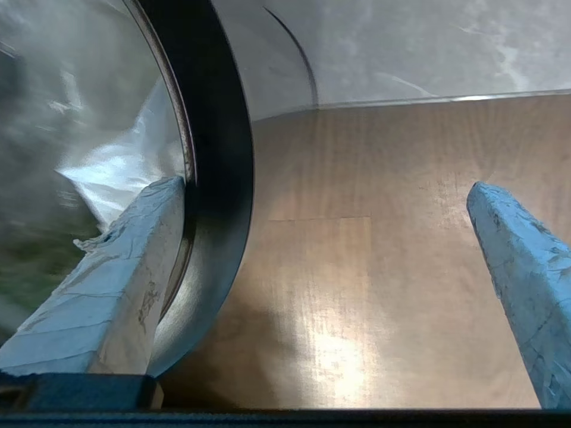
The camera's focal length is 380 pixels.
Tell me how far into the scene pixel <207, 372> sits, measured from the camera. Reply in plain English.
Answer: The depth is 20.7 inches.
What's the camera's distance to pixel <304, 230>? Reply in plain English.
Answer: Around 18.1 inches.
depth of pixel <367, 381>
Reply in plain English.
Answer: Depth: 20.5 inches.
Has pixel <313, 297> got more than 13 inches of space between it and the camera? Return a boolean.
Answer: true
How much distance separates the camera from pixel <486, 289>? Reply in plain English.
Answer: I'd estimate 18.6 inches.
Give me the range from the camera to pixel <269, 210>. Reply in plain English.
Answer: 18.0 inches from the camera.
